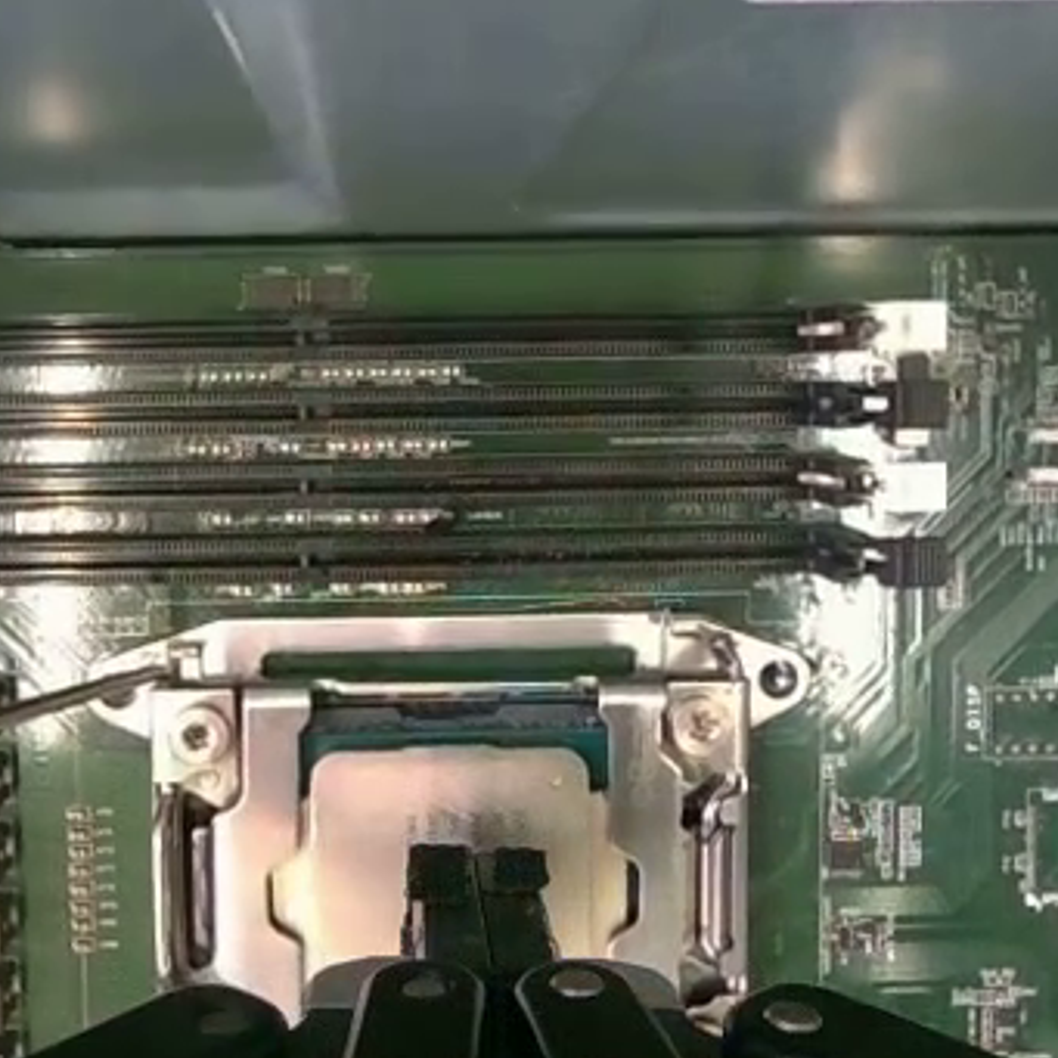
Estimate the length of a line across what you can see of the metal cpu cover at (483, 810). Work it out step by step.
Actual size ~ 8.2 cm
Opposite edges: (159, 820), (749, 802)
Size in pixels = sqrt((749 - 159)**2 + (820 - 802)**2) = 590 px
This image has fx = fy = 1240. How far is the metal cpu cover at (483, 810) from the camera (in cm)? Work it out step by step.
Distance = focal length * actual size / size in pixels = 1240 * 8.2 / 590 = 17.2 cm
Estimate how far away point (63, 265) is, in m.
0.172
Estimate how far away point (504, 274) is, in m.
0.173
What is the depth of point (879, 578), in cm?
16.0
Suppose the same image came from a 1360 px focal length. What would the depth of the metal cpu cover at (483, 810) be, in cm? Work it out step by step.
Distance = focal length * actual size / size in pixels = 1360 * 8.2 / 590 = 18.9 cm
